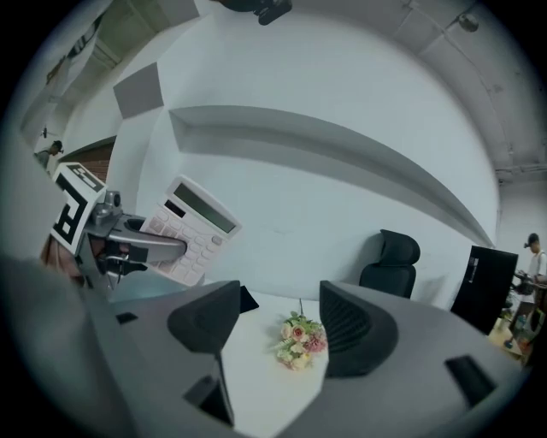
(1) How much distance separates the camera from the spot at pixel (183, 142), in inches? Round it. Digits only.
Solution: 21
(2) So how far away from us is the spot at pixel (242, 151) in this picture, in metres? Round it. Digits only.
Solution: 0.54
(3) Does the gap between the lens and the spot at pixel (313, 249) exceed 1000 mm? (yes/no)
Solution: No.
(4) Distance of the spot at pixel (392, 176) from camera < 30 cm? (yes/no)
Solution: No.
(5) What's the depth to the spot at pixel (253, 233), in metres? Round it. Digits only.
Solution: 0.56
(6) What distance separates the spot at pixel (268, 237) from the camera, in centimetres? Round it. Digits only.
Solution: 57
